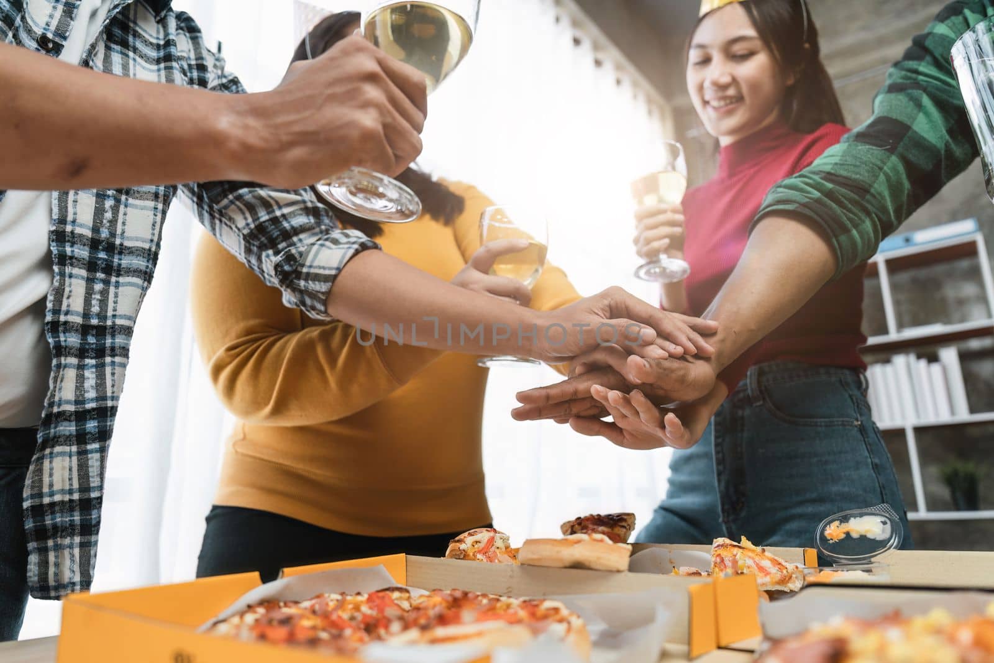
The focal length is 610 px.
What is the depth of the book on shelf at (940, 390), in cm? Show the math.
Endpoints: (935, 361), (945, 418)
True size ≈ 18.3 cm
Apparent size = √((945 − 935)² + (418 − 361)²) = 58 px
Depth = focal length × true size ÷ apparent size = 610 × 18.3 ÷ 58 = 192.5 cm
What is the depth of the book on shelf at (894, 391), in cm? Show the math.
Endpoints: (902, 358), (902, 424)
True size ≈ 21.1 cm
Apparent size = 424 − 358 = 66 px
Depth = focal length × true size ÷ apparent size = 610 × 21.1 ÷ 66 = 195.0 cm
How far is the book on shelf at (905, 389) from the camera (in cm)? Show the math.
Endpoints: (898, 354), (913, 424)
True size ≈ 22.6 cm
Apparent size = √((913 − 898)² + (424 − 354)²) = 72 px
Depth = focal length × true size ÷ apparent size = 610 × 22.6 ÷ 72 = 191.5 cm
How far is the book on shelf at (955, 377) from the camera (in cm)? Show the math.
Endpoints: (946, 347), (964, 417)
True size ≈ 23.2 cm
Apparent size = √((964 − 946)² + (417 − 347)²) = 72 px
Depth = focal length × true size ÷ apparent size = 610 × 23.2 ÷ 72 = 196.6 cm
